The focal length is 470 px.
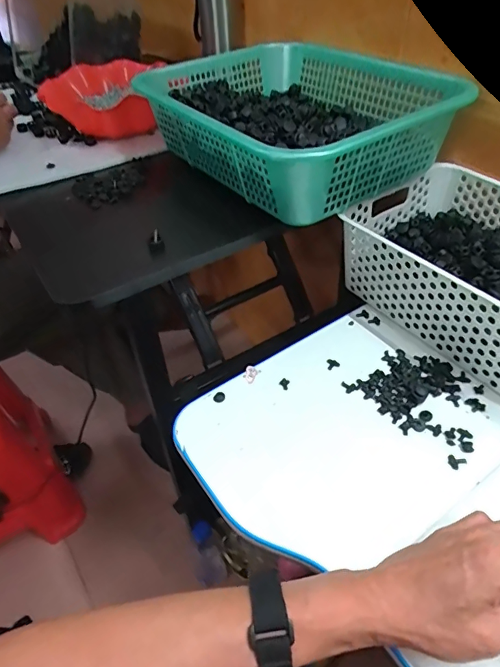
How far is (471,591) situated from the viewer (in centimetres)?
29.0

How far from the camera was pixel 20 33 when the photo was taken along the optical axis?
42.29 inches

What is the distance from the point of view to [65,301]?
464mm

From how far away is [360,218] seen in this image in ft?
1.93

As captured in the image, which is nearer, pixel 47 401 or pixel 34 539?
pixel 34 539

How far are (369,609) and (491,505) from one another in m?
0.17

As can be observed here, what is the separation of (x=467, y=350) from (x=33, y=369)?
1.02 m

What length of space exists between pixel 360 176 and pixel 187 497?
57.9 cm

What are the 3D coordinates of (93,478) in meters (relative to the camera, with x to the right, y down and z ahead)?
(-0.401, 0.369, 1.205)

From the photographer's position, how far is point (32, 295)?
74.6cm

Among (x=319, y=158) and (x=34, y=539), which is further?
(x=34, y=539)

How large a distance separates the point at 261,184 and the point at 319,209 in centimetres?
6.9

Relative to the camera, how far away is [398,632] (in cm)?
29.7

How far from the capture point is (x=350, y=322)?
0.58 metres

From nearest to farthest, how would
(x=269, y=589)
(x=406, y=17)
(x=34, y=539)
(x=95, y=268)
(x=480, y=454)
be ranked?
(x=269, y=589) < (x=480, y=454) < (x=95, y=268) < (x=406, y=17) < (x=34, y=539)

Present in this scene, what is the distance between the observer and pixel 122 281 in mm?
482

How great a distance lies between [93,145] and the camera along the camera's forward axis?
73.3 cm

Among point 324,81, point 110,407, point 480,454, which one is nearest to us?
point 480,454

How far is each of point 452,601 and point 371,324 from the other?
0.34 metres

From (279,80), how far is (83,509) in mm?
989

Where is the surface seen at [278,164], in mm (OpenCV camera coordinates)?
(27, -162, 452)

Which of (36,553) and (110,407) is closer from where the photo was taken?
(36,553)

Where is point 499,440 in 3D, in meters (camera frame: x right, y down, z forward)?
(0.236, 0.101, 0.447)
